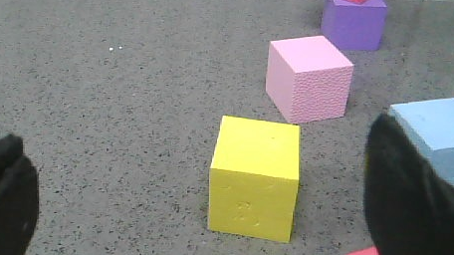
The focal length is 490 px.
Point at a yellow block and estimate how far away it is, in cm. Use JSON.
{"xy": [255, 161], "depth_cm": 33.4}
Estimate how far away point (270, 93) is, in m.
0.51
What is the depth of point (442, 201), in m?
0.08
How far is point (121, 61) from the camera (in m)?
0.56
